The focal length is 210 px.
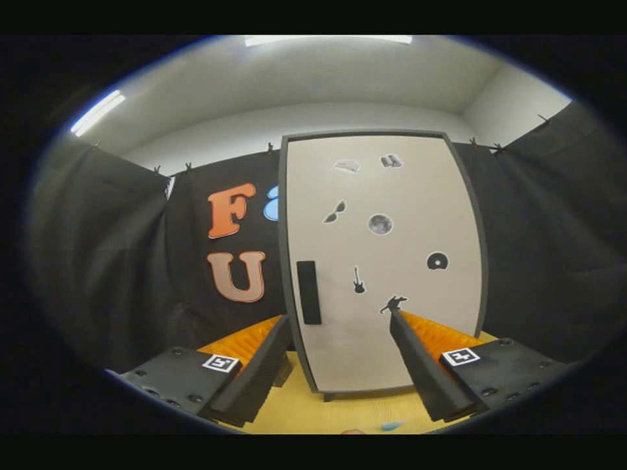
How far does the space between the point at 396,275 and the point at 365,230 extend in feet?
0.359

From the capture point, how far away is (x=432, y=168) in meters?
0.375

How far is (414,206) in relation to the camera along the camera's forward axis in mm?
370

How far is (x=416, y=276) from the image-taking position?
353 mm

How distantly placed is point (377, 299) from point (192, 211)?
1190mm

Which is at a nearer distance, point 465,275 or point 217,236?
point 465,275

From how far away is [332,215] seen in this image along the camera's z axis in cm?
38.8

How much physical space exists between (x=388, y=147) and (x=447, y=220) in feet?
0.681

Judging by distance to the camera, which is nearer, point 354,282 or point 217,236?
point 354,282

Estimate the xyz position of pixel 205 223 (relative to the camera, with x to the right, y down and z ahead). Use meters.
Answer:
(-0.619, -0.079, 1.114)

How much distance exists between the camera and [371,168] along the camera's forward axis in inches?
15.38

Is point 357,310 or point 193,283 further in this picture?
point 193,283

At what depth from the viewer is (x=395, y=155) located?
1.274 ft

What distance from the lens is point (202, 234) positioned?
1.109 meters

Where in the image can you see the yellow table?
(319, 411)

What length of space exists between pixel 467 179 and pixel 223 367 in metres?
0.512

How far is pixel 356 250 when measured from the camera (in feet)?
1.226

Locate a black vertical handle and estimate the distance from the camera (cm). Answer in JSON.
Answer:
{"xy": [307, 292], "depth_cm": 36.7}

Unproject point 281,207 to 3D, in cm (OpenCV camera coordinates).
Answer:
(-6.1, -5.9, 40.2)
